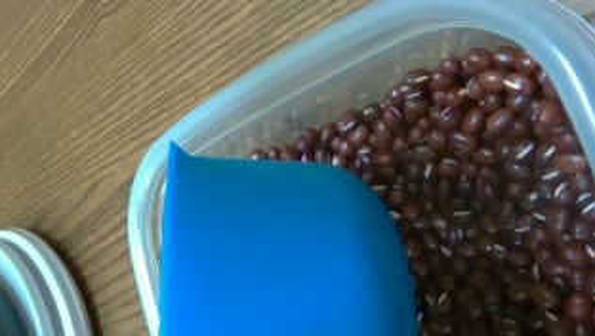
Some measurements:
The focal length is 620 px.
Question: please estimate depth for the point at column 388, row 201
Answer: It's roughly 20.5 cm from the lens.

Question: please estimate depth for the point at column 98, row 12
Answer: It's roughly 34.5 cm from the lens.

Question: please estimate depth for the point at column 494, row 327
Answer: It's roughly 18.5 cm from the lens.

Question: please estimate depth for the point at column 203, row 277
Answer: It's roughly 10.2 cm from the lens.

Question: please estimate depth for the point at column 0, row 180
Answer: It's roughly 43.1 cm from the lens.

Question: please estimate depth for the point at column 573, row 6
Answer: It's roughly 20.4 cm from the lens.

